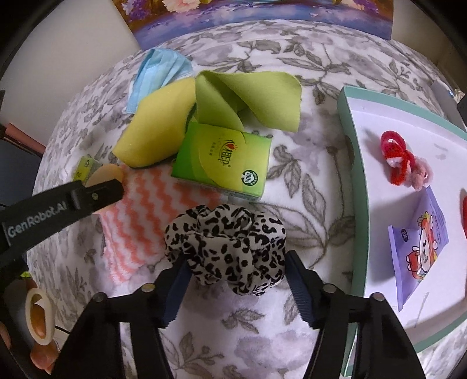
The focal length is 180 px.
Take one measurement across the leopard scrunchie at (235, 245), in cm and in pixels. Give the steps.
True size ≈ 4.8 cm
Edges: (217, 281), (237, 206)
Apparent size = √((237 - 217)² + (281 - 206)²) = 78 px
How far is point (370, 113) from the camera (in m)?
0.124
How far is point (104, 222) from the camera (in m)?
0.142
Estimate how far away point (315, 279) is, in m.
0.079
